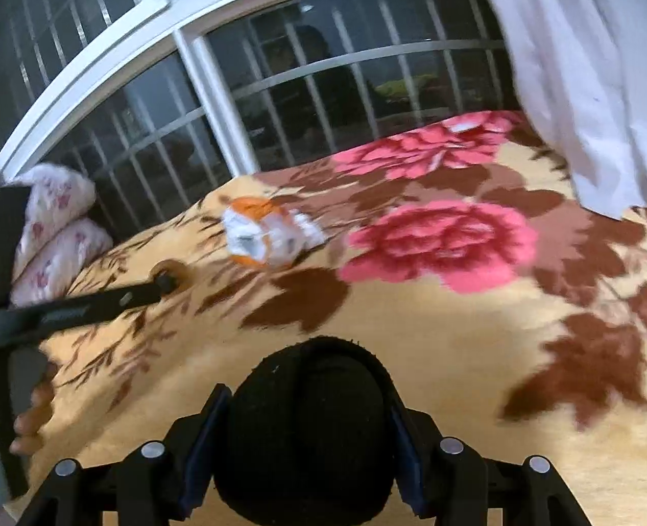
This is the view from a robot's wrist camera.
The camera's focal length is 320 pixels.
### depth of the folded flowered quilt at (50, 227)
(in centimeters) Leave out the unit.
52.5

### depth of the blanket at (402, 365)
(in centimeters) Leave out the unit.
18.9

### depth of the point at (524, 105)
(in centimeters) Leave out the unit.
36.0

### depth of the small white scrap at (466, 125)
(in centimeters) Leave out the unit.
53.2

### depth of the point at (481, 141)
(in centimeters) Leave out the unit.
48.3

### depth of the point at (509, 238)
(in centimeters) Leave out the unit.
27.5

